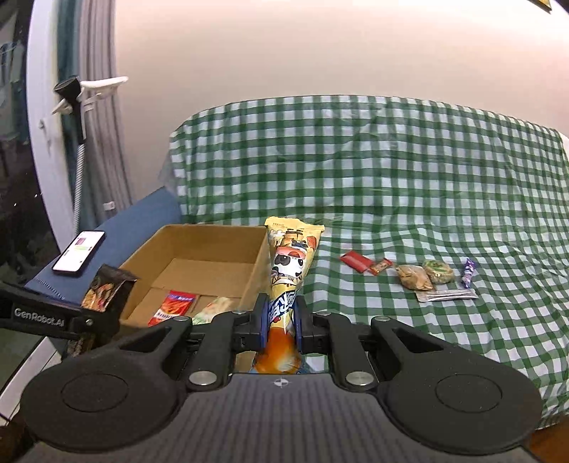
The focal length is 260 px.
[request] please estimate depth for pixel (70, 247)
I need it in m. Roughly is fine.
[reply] 0.44
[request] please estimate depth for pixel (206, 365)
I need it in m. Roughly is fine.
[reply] 0.06
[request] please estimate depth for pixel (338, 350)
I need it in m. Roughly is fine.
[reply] 0.07
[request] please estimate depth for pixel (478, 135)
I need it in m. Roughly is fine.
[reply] 0.69
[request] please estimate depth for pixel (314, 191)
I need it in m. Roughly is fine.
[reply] 0.81
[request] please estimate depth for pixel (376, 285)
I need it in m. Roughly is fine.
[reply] 0.59
